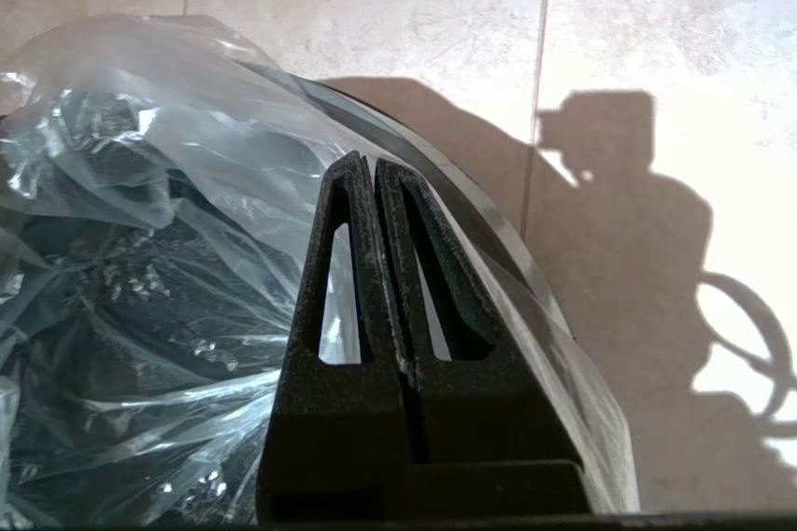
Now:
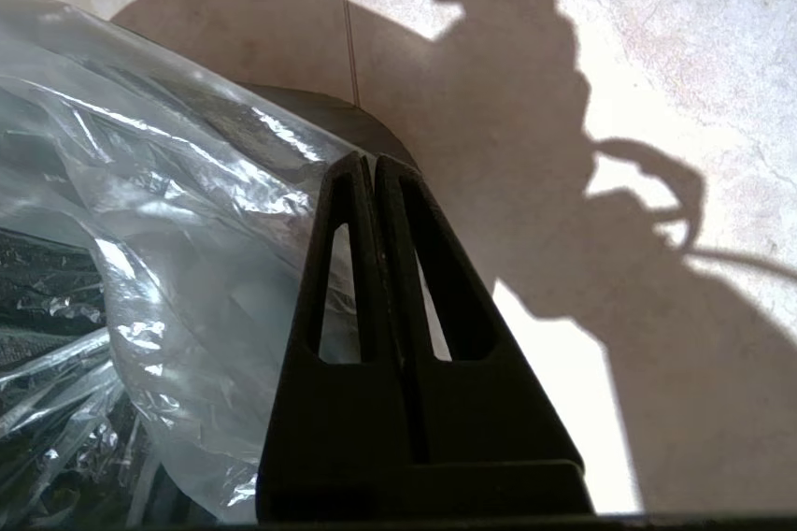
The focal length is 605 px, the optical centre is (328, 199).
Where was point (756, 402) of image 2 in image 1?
out of view
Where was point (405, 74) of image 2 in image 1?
[576, 223]
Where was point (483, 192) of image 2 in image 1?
[637, 358]
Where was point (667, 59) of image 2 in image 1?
out of view
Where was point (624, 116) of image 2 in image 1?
out of view
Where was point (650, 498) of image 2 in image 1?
out of view
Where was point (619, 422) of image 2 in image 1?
out of view
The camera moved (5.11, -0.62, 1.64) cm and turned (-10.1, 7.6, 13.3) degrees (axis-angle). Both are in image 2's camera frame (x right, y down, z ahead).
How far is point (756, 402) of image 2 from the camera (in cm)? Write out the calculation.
In image 1: out of view, so can't triangulate
Depth ~ 35.8 cm
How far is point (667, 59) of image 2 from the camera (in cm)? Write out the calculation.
In image 1: out of view, so can't triangulate
Depth ~ 33.6 cm
